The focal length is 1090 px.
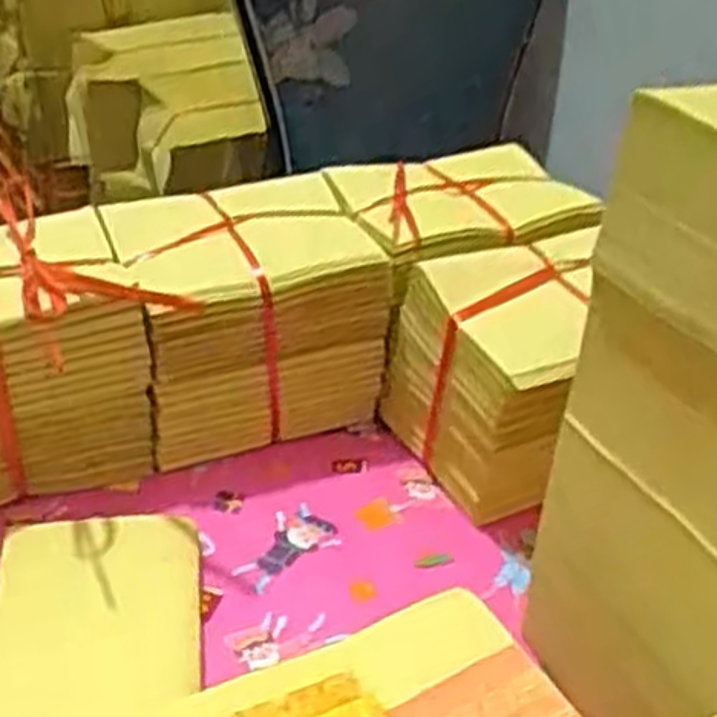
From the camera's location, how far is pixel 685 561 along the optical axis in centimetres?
48.2

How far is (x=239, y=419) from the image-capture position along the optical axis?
2.333 feet

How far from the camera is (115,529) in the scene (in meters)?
0.637

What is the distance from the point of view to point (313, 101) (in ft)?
4.727

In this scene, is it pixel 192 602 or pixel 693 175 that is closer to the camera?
pixel 693 175

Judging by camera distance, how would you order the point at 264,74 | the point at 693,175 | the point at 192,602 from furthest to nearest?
1. the point at 264,74
2. the point at 192,602
3. the point at 693,175

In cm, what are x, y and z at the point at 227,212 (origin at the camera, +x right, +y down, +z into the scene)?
(-8.8, -9.6, 73.0)

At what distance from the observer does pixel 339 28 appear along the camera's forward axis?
4.315 ft

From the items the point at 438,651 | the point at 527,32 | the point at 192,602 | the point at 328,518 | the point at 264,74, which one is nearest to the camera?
the point at 438,651

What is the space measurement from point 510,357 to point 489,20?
41.17 inches

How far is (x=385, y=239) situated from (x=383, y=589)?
0.735ft

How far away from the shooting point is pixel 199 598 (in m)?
0.623

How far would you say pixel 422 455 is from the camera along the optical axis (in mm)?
735

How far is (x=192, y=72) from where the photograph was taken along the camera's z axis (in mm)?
1684

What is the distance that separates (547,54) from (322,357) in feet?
3.419

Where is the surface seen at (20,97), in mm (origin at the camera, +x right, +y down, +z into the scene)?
(-579, -445, 1860)

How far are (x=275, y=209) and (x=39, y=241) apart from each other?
0.161 metres

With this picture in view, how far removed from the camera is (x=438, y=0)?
149.4cm

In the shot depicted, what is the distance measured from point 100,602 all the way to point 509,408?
25.9 centimetres

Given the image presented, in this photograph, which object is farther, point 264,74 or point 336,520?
point 264,74

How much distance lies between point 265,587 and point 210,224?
23.2 cm

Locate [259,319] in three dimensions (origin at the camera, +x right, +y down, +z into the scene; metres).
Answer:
(-0.062, -0.023, 0.676)

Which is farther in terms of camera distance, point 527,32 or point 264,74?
point 527,32
